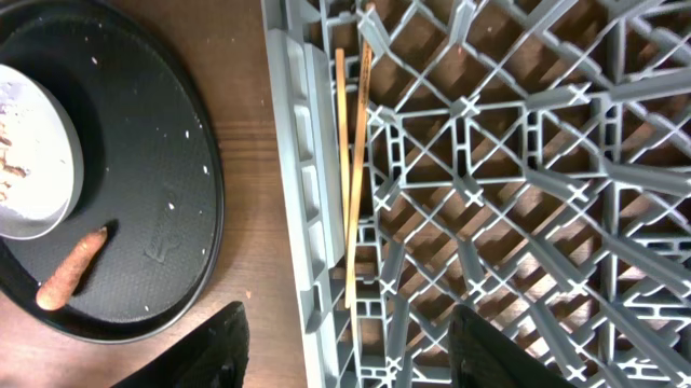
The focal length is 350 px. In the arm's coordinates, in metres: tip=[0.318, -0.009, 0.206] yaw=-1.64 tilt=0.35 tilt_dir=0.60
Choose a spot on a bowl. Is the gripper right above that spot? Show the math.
Bowl: at (44, 152)
Going straight down, the gripper lands at: (399, 197)
Error right in the image ≈ -0.384 m
Error up in the image ≈ 0.034 m
Image right, in the arm's axes = (cos(yaw), sin(yaw)) = (cos(-1.64), sin(-1.64)) = (-0.069, -0.998)
Image up, in the arm's axes = (-sin(yaw), cos(yaw)) = (0.998, -0.069)
Move = error right × image right + error up × image up = -0.384 × (-0.069, -0.998) + 0.034 × (0.998, -0.069) = (0.060, 0.381) m
New position = tip + move = (0.318, -0.009) + (0.060, 0.381) = (0.378, 0.372) m
Length of the move = √(0.060² + 0.381²) = 0.386 m
Lined up (within 0.02 m)? 0.386 ≥ 0.02, so no
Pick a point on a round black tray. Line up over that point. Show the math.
Round black tray: at (116, 79)
Going straight down, the gripper lands at: (399, 197)
Error right in the image ≈ -0.282 m
Error up in the image ≈ 0.108 m
Image right, in the arm's axes = (cos(yaw), sin(yaw)) = (cos(-1.64), sin(-1.64)) = (-0.069, -0.998)
Image up, in the arm's axes = (-sin(yaw), cos(yaw)) = (0.998, -0.069)
Move = error right × image right + error up × image up = -0.282 × (-0.069, -0.998) + 0.108 × (0.998, -0.069) = (0.127, 0.274) m
New position = tip + move = (0.318, -0.009) + (0.127, 0.274) = (0.445, 0.265) m
Length of the move = √(0.127² + 0.274²) = 0.302 m
Lined up before the move (within 0.02 m)? 0.302 ≥ 0.02, so no
